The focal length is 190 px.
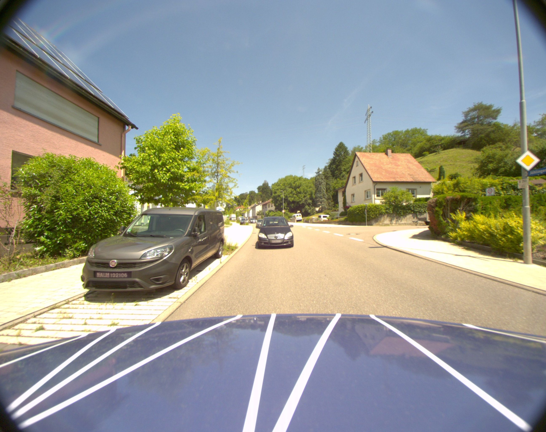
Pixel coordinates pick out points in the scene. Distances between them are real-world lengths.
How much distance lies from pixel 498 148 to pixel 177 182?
203 ft

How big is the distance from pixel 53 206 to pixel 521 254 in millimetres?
13778

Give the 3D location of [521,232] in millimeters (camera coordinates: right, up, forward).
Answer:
(7458, -442, 5788)

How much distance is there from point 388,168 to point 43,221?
32699 millimetres

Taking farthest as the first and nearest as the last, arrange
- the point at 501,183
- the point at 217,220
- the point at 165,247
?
the point at 501,183, the point at 217,220, the point at 165,247

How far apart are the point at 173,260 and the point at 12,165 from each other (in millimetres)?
7993

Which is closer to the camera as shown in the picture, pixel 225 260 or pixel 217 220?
pixel 217 220

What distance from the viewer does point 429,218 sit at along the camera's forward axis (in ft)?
33.6

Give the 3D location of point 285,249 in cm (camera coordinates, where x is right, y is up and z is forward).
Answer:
(57, -160, 984)

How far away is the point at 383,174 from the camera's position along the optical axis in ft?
87.3

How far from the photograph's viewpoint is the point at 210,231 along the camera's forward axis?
5.99 metres

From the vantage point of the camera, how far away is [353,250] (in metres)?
9.00

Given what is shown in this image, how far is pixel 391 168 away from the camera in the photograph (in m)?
27.7

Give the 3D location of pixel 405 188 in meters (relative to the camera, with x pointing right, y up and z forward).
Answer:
(17.99, 4.08, 26.26)

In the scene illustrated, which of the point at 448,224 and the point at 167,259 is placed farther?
the point at 448,224

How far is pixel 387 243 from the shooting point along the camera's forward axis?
405 inches

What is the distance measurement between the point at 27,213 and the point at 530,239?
1468cm

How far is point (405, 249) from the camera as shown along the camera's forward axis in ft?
27.3

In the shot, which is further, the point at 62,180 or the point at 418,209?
the point at 418,209

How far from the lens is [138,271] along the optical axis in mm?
3357

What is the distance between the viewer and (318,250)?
30.8 ft

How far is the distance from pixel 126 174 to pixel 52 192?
19.9 ft

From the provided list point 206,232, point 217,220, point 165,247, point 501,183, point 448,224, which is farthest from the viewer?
point 501,183
